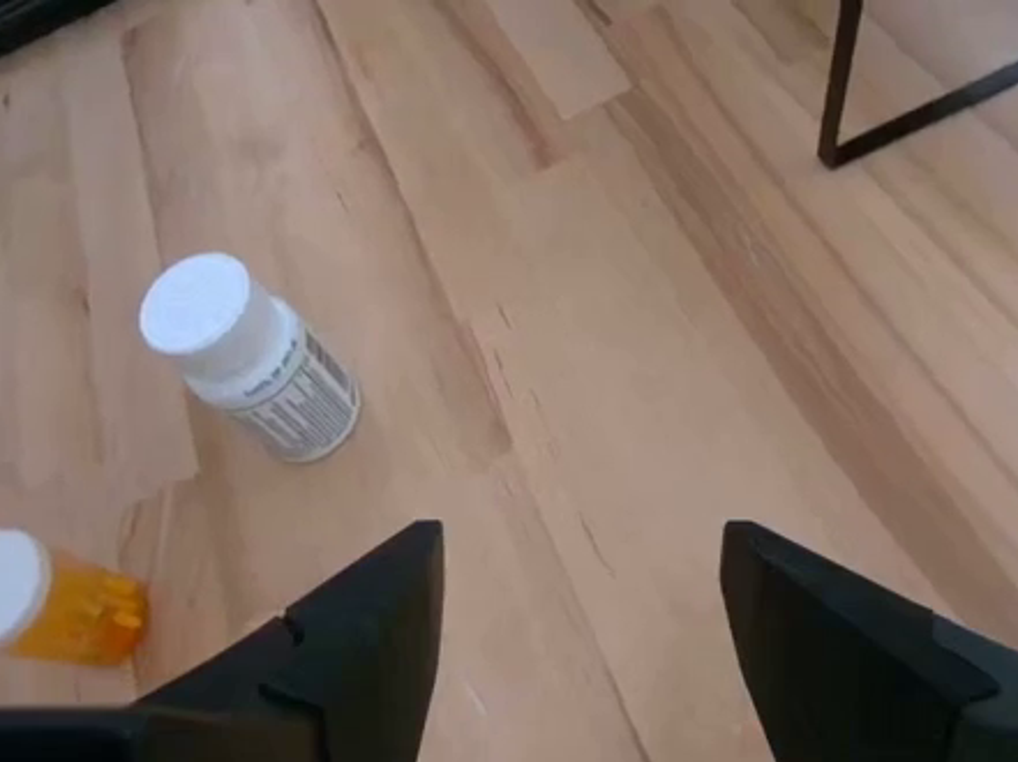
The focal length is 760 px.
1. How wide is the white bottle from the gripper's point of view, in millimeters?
46 millimeters.
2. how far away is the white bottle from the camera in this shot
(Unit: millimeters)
278 millimeters.
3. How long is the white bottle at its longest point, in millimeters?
99 millimeters.
